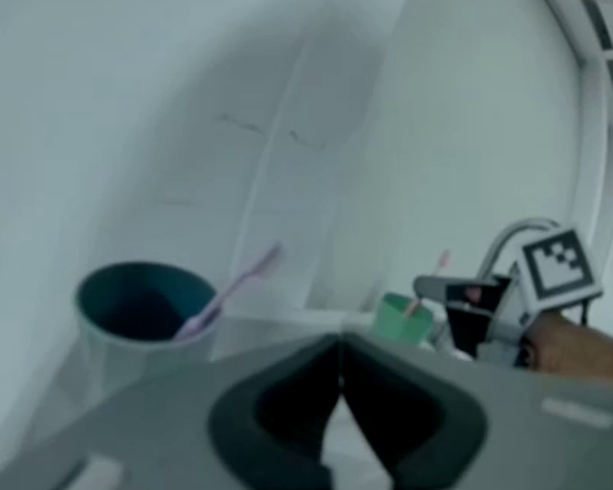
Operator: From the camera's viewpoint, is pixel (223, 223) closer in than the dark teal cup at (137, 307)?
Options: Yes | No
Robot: No
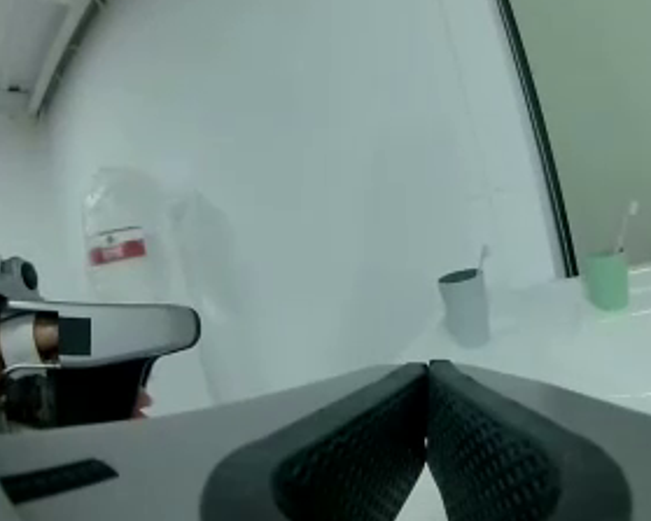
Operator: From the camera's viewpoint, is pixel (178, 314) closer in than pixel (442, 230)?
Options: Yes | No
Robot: Yes
